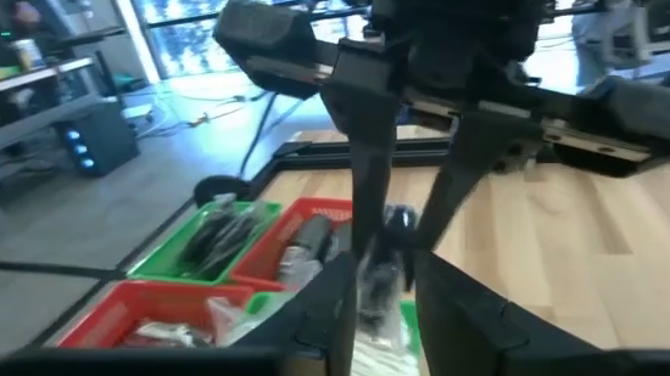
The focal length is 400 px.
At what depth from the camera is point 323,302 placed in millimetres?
72

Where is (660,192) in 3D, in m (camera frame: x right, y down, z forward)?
(0.402, 0.006, 0.462)

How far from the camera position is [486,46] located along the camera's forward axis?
140 millimetres

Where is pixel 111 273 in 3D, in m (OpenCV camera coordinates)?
(-1.179, 0.453, 2.116)

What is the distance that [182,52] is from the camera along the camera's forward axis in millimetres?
4856

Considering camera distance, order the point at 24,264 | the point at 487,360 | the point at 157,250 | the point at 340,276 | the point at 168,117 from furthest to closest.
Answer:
the point at 168,117 → the point at 24,264 → the point at 157,250 → the point at 340,276 → the point at 487,360

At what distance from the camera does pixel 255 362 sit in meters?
0.034

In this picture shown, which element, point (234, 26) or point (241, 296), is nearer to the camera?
point (234, 26)

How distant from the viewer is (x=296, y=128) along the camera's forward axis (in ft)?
11.457

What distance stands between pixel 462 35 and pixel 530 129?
0.042 metres

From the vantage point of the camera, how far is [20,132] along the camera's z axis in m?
3.025

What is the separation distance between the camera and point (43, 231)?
2.705 m

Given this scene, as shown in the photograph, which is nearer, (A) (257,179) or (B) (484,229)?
(B) (484,229)

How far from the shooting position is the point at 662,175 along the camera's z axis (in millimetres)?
491

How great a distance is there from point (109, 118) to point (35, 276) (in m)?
1.699

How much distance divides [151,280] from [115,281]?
6.357ft

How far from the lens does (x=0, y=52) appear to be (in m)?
3.158

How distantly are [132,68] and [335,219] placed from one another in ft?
16.756

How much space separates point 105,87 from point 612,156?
14.985ft

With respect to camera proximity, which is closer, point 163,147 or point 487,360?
point 487,360

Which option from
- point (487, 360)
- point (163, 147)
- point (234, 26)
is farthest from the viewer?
point (163, 147)

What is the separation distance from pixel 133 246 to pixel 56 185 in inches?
64.83

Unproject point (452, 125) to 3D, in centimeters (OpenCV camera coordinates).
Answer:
(5.0, -2.6, 16.5)
